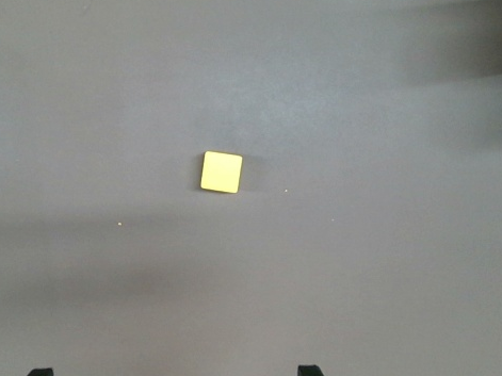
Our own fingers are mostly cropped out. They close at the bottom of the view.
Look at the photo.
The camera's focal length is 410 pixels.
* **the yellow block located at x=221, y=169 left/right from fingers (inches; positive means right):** 1.5
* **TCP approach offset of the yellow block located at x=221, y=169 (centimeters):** 40.5
